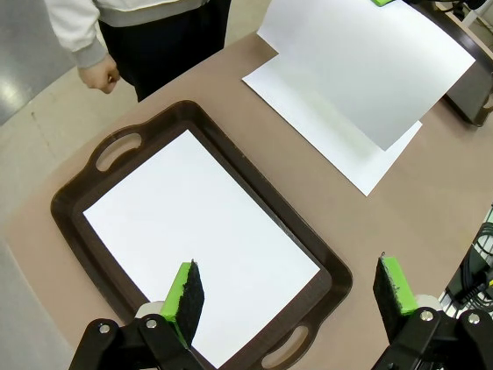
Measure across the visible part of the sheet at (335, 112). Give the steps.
Actual span ≈ 29.3 cm
Edge pixels: (271, 60), (394, 160)
Span in pixels = √((394 − 271)² + (160 − 60)²) = 159 px
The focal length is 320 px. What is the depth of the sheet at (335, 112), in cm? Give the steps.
Distance from the camera = focal length × actual span ÷ span in pixels = 320 × 29.3 ÷ 159 = 59.0 cm
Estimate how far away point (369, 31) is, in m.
0.409
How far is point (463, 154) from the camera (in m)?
0.590
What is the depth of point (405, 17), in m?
0.386
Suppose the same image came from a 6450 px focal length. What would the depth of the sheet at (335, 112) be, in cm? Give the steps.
Distance from the camera = focal length × actual span ÷ span in pixels = 6450 × 29.3 ÷ 159 = 1188.6 cm
